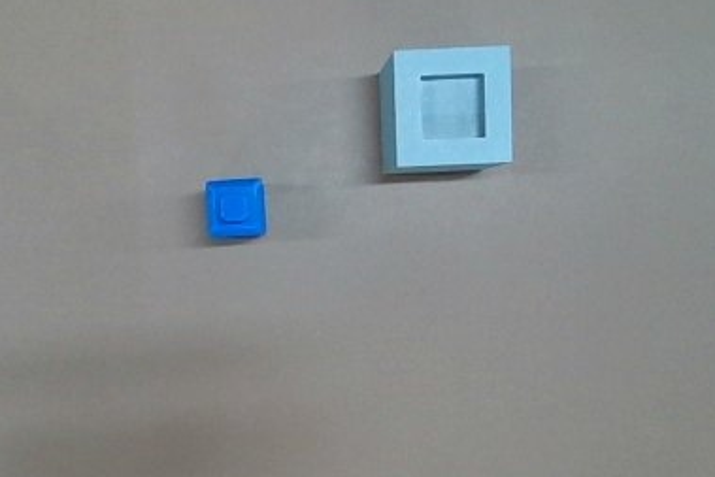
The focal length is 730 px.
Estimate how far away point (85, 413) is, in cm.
66.9
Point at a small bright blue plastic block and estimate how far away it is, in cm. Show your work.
Location: (238, 212)
Edge pixels: (236, 180), (236, 240)
Size in pixels = 240 - 180 = 60 px
Actual size ≈ 4.8 cm
Distance = focal length * actual size / size in pixels = 730 * 4.8 / 60 = 58.4 cm
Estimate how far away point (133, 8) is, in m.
0.639
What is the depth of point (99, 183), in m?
0.652
